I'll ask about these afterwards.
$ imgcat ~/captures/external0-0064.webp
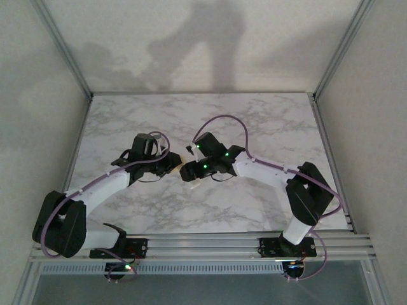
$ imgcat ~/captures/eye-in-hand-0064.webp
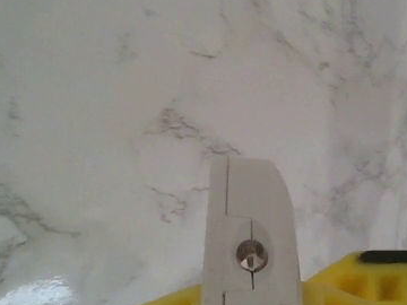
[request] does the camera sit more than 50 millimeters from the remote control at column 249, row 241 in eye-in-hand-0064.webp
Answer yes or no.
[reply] yes
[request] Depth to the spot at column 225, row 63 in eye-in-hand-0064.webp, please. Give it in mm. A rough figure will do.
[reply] 239 millimeters
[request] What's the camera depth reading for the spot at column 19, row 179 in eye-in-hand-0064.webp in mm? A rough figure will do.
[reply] 172 millimeters
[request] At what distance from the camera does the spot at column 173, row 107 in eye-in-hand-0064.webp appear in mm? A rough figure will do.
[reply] 219 millimeters
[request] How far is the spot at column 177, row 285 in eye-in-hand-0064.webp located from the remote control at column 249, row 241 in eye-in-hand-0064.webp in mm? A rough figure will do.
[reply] 183 millimeters
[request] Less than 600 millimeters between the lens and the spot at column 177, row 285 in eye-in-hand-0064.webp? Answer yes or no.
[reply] yes
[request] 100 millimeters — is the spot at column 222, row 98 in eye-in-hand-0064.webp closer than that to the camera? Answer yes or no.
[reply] no
